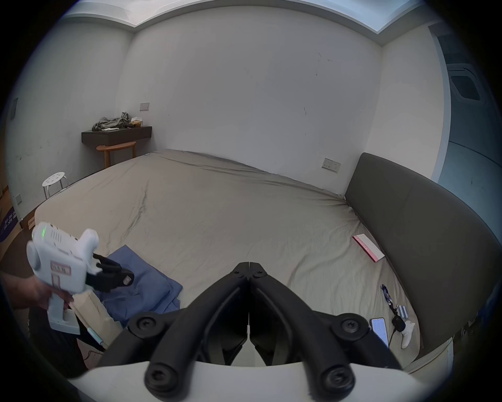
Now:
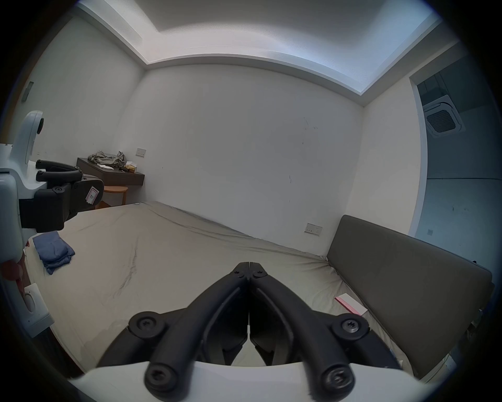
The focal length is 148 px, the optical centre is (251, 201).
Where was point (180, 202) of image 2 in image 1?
[190, 145]
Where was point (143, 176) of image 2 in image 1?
[150, 128]
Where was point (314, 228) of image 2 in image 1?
[332, 164]
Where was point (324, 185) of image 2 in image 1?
[342, 119]
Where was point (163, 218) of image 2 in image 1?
[174, 161]
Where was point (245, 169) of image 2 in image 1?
[256, 102]
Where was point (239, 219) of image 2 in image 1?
[252, 154]
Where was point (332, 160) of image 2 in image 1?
[349, 94]
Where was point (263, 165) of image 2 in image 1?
[275, 97]
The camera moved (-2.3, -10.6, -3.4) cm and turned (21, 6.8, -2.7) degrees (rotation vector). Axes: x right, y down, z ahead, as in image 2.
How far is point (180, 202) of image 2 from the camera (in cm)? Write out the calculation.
Same point in image 1: (190, 145)
Lens distortion: too large to triangulate
Depth by eye ≈ 149.6 cm
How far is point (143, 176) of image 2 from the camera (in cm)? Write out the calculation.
Same point in image 1: (150, 128)
Lens distortion: too large to triangulate
Depth by eye ≈ 147.6 cm
